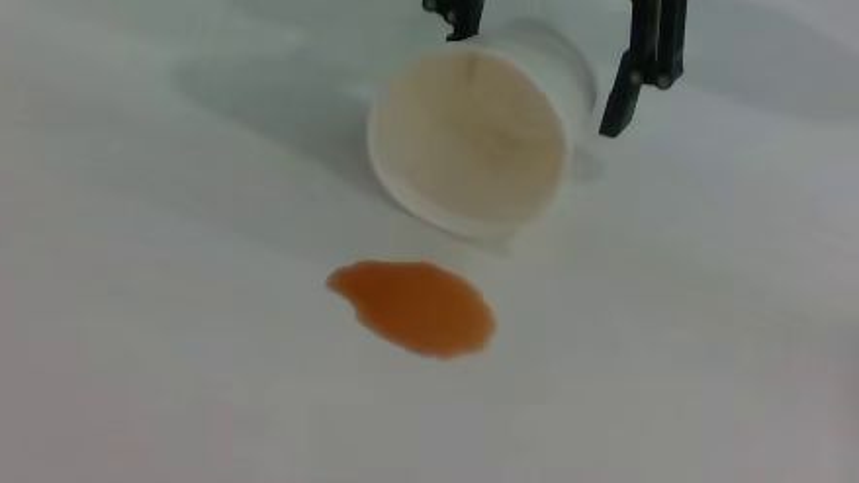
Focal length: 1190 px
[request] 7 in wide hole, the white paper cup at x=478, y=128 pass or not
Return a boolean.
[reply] True
